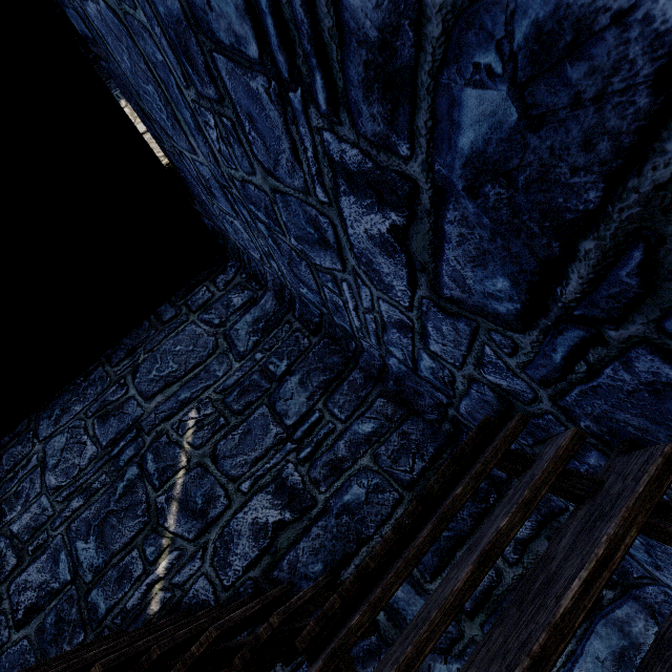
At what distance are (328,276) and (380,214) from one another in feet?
4.48

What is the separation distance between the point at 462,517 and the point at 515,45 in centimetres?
374

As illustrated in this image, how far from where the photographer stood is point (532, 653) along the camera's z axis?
1000 millimetres

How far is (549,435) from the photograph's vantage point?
2119 mm

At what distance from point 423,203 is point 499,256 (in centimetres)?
38

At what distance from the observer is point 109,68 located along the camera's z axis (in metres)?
3.35

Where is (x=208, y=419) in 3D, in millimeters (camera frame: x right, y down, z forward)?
(-1689, 1105, 4449)

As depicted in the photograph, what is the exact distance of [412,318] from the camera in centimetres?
237

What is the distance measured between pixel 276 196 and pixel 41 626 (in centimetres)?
523

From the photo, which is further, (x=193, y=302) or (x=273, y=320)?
(x=193, y=302)

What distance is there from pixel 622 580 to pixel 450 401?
2026 millimetres

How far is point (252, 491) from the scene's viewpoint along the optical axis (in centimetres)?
392

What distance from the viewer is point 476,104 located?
3.18 feet

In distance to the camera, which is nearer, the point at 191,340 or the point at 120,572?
the point at 120,572

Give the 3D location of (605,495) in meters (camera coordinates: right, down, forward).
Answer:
(1.04, 0.61, 1.30)

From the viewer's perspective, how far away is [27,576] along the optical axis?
13.1 feet

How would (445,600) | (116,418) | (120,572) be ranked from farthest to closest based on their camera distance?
(116,418), (120,572), (445,600)

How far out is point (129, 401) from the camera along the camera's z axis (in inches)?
189

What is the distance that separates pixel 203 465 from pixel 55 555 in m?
2.01

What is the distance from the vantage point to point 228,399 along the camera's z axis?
4.52 metres

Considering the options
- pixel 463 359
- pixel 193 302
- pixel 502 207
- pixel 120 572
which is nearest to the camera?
pixel 502 207

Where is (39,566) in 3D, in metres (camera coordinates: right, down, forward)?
(-3.54, 2.75, 4.01)

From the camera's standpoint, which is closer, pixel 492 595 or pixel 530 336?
pixel 530 336
